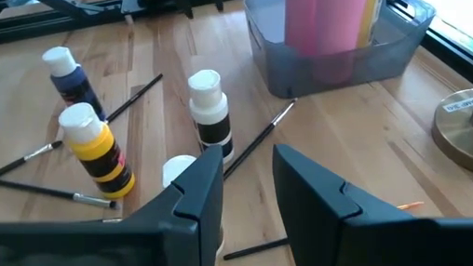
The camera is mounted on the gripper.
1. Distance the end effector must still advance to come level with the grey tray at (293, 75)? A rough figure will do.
approximately 23 cm
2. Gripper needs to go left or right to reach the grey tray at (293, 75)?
right
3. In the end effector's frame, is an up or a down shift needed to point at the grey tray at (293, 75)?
down
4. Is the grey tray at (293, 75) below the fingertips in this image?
no
